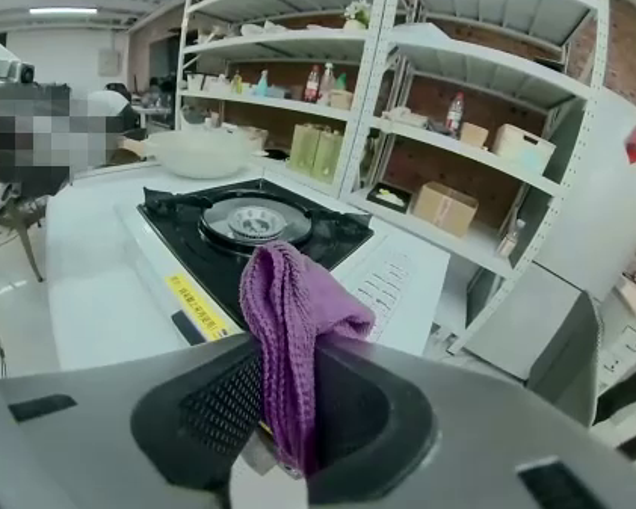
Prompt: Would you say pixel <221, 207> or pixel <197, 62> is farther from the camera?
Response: pixel <197, 62>

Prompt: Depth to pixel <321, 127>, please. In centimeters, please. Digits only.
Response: 124.0

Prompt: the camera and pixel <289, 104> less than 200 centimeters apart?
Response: Yes.

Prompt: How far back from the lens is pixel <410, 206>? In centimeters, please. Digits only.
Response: 124.4

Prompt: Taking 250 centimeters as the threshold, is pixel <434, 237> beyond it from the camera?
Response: No.

